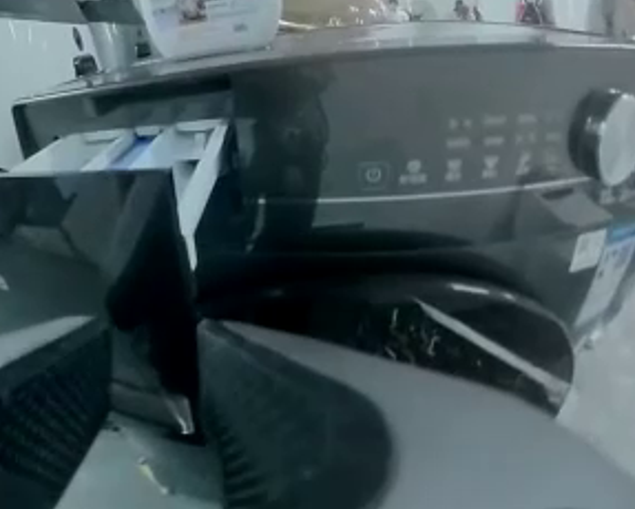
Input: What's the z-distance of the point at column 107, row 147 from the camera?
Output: 21.3 cm.
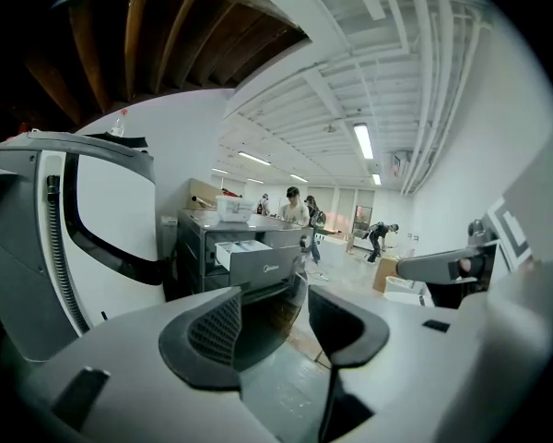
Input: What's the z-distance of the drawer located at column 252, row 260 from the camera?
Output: 27.7 cm.
